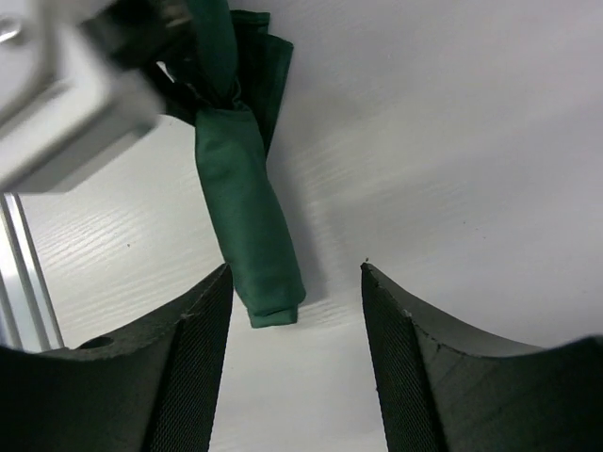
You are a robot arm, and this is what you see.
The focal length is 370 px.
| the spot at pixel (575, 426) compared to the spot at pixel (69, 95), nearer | the spot at pixel (575, 426) |
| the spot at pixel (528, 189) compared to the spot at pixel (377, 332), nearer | the spot at pixel (377, 332) |
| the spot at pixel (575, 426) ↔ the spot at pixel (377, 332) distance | 8 cm |
